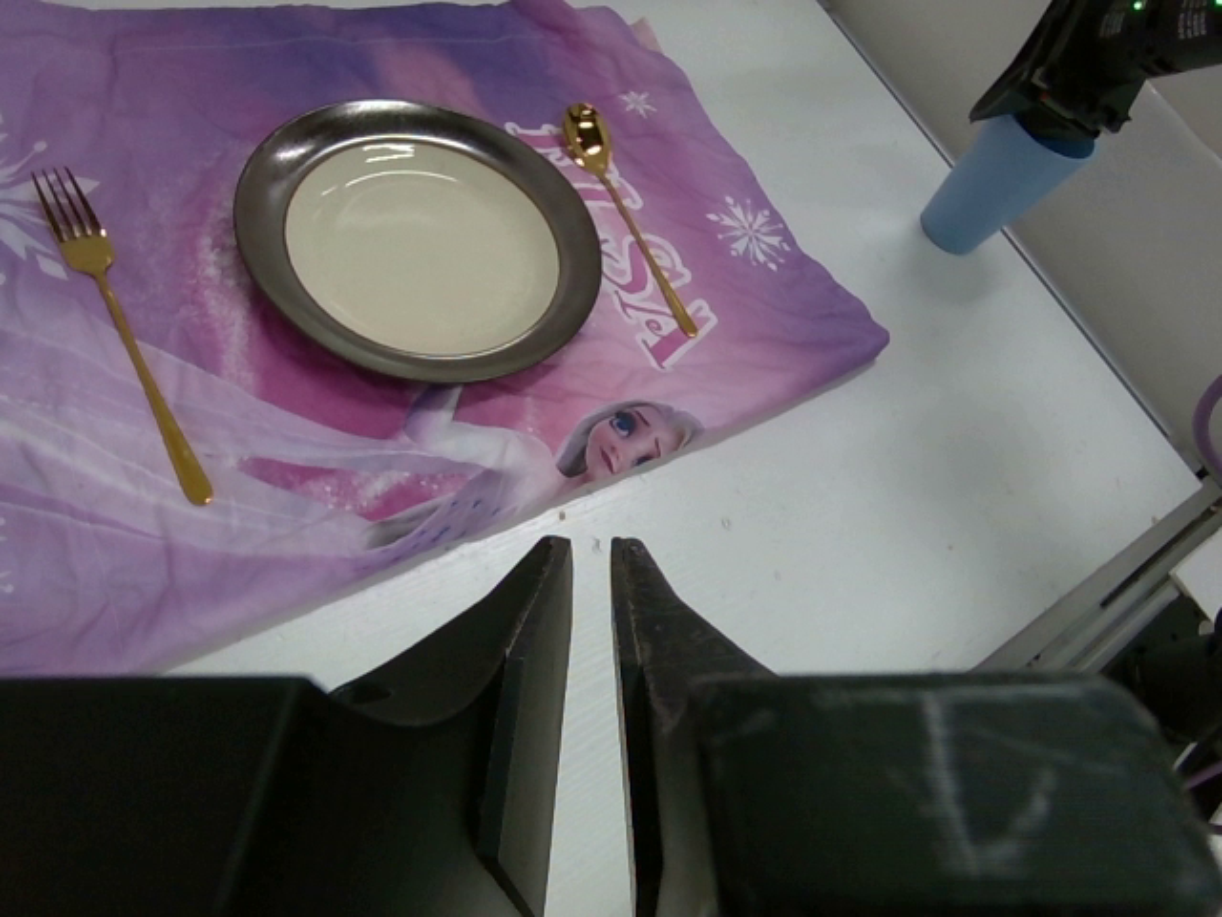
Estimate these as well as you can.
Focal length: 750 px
### how wide is the plate, more than 40 centimetres?
[A] Yes
[B] No
B

### Camera distance of the plate?
[A] 29.4 centimetres
[B] 48.0 centimetres
B

### The purple ELSA placemat is how far from the camera?
[A] 172.1 centimetres
[B] 39.7 centimetres
[C] 358.0 centimetres
[D] 82.7 centimetres
B

### Depth estimate for the blue cup, please.
[A] 36.7 centimetres
[B] 60.6 centimetres
[C] 166.0 centimetres
[D] 100.3 centimetres
B

### Compare the depth of the gold spoon and the fork. Which is farther?
[A] the fork
[B] the gold spoon
B

